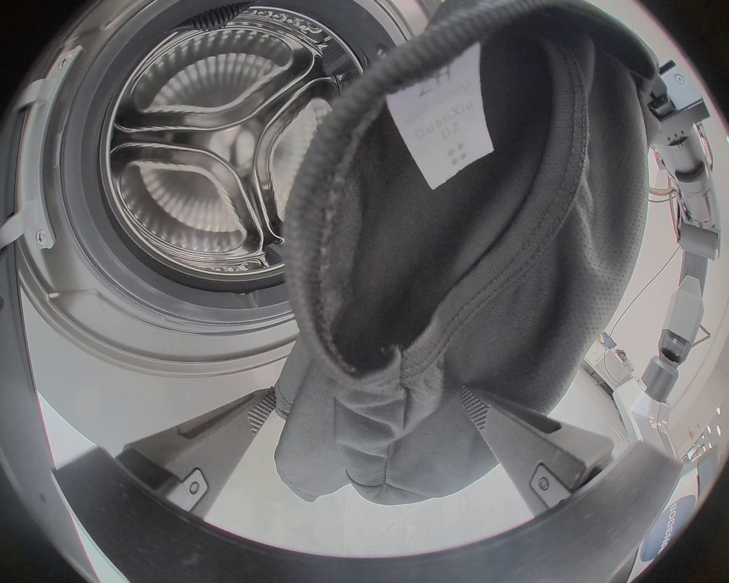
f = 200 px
deeper of the surface at column 224, row 359 and the surface at column 201, row 309: The surface at column 224, row 359
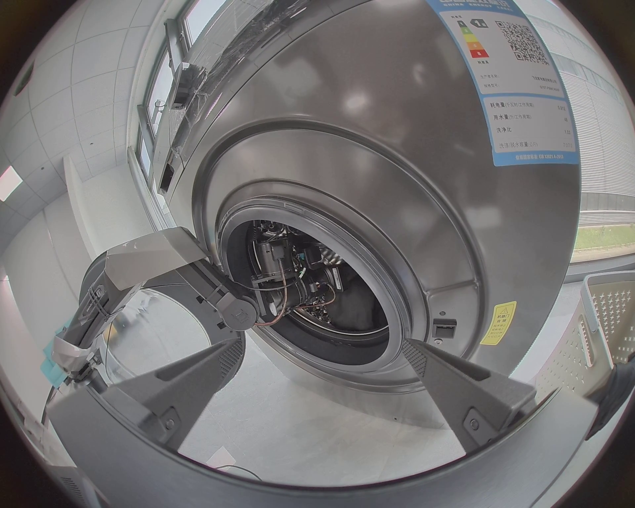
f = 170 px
deeper of the surface at column 323, row 212 and the surface at column 401, row 376: The surface at column 401, row 376
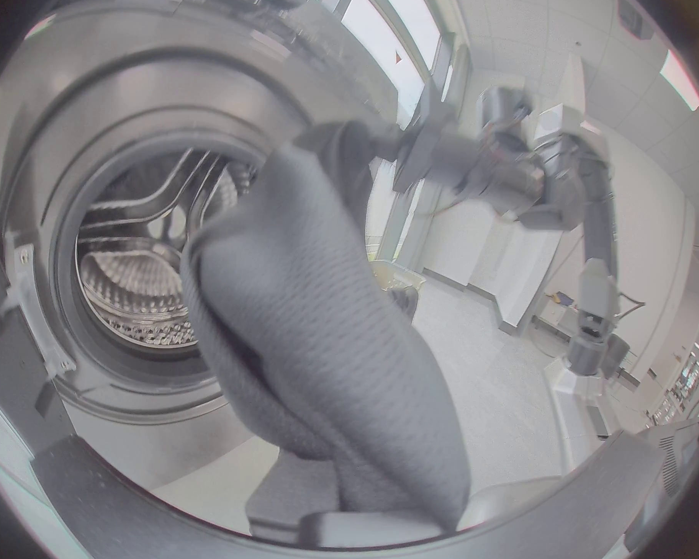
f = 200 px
deeper of the surface at column 509, row 358 and the surface at column 190, row 191: The surface at column 509, row 358
